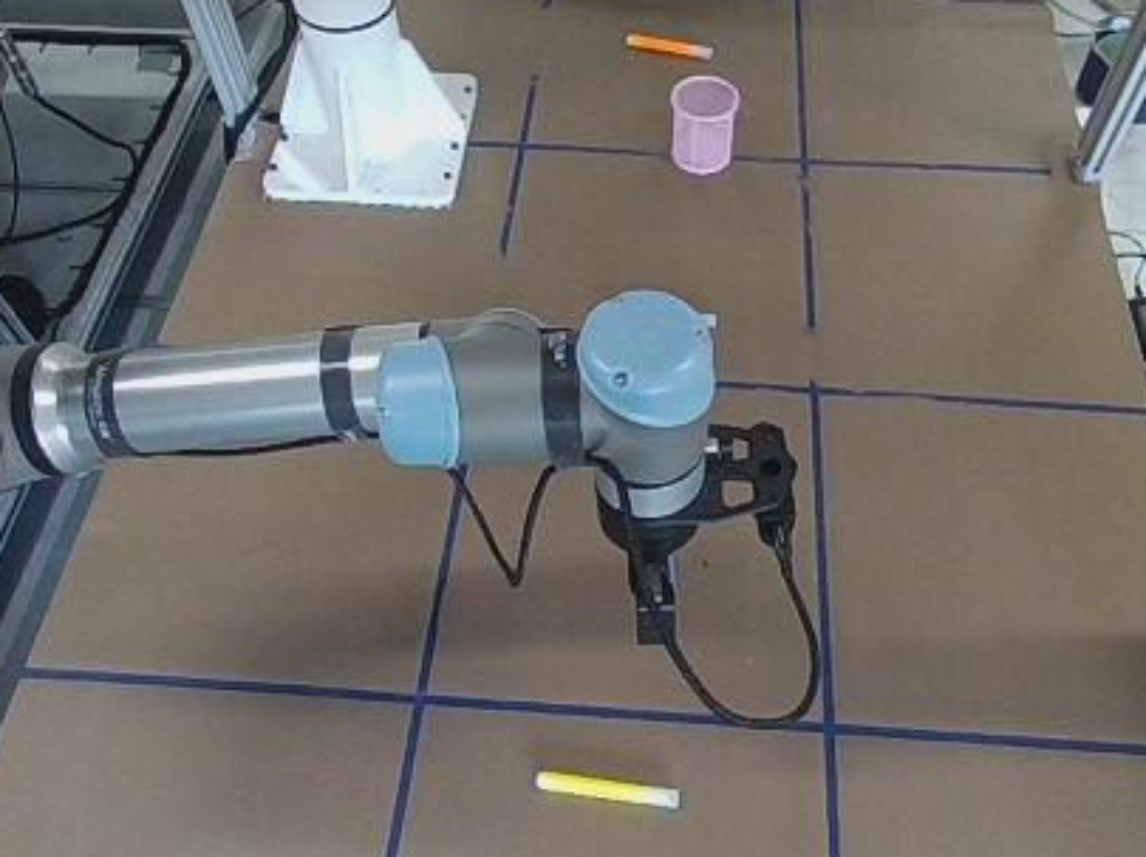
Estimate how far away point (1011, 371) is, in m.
1.263
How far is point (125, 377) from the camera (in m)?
0.719
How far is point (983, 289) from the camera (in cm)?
133.9
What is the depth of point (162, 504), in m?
1.149
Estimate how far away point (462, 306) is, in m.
1.315
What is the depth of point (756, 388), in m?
1.239
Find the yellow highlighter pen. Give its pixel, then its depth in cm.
(564, 784), 97.0 cm
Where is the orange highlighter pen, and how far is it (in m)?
(638, 41), 1.613 m
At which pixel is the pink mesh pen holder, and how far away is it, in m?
(703, 128), 1.418 m
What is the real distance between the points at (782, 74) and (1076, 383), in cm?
65.1
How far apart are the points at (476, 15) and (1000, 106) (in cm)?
81.6
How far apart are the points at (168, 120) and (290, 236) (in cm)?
148.4
